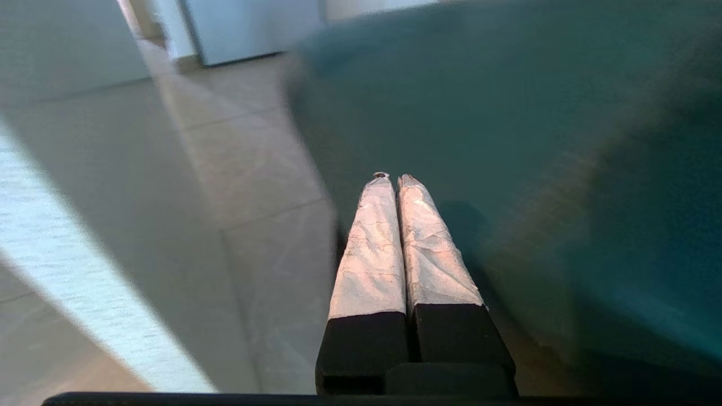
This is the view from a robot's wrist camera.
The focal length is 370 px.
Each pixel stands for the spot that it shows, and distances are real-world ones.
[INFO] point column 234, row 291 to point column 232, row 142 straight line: 637 millimeters.
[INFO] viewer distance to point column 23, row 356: 750 millimeters.
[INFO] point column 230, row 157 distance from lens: 1232 millimeters.
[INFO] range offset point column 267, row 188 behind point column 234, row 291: 273 millimeters.
